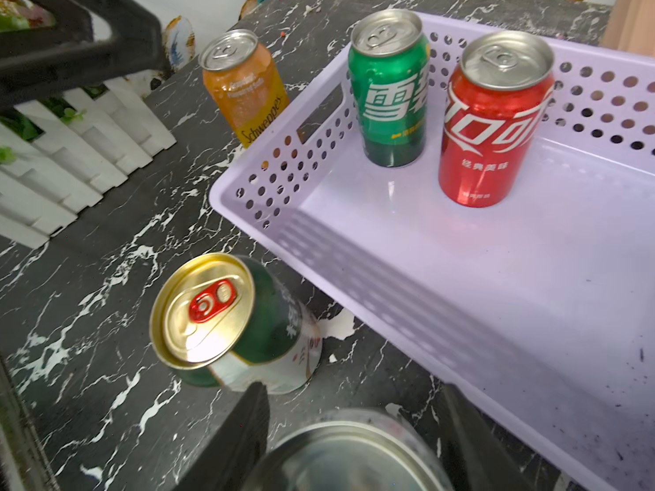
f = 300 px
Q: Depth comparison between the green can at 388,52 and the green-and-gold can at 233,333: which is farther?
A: The green can is more distant.
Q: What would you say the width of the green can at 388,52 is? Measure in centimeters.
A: Somewhere near 6.1cm.
